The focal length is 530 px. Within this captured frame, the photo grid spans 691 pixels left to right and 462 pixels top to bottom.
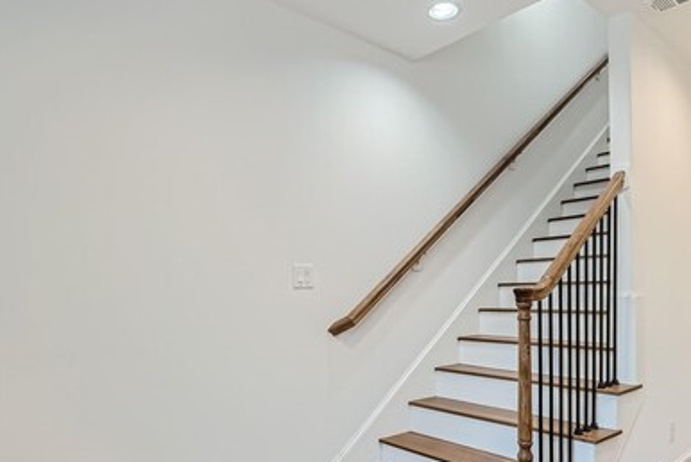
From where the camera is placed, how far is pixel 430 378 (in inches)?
113

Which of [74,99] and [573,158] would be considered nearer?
[74,99]

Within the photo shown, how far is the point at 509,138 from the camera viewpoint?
3.51m

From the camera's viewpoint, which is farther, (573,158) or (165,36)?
(573,158)

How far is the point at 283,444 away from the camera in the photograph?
7.48 ft

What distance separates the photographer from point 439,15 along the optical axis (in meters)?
2.51

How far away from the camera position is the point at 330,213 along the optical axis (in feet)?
8.34

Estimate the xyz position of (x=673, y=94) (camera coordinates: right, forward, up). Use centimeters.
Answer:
(181, 290, 74)

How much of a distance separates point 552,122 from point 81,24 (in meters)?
3.06

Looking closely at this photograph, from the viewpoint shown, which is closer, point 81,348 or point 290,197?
point 81,348

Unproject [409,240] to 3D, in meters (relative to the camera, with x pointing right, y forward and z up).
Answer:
(0.35, 2.85, -0.06)

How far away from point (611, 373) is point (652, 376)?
35 centimetres

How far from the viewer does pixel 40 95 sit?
6.03 ft

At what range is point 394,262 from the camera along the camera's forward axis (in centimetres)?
277

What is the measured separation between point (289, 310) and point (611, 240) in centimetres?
152

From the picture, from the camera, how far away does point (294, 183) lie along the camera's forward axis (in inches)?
95.5

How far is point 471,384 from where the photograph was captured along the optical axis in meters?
2.70

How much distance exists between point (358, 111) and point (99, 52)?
47.0 inches

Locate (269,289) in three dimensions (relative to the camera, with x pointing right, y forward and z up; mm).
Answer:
(-330, 2308, -262)

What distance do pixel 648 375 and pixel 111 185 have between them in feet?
8.26

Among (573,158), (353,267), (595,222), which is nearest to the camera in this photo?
(595,222)

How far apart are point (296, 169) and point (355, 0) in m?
0.77

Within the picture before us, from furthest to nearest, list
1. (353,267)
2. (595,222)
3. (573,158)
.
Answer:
(573,158) > (353,267) > (595,222)
